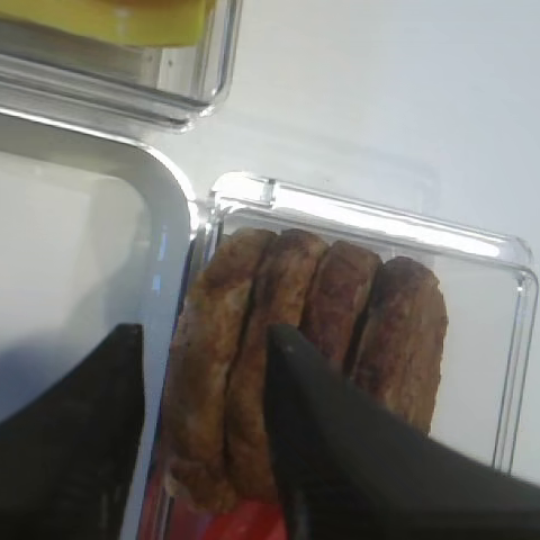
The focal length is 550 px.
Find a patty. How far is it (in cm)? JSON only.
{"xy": [204, 345], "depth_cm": 15.2}
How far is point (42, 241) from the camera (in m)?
0.201
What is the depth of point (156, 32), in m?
0.163
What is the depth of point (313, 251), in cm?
17.9
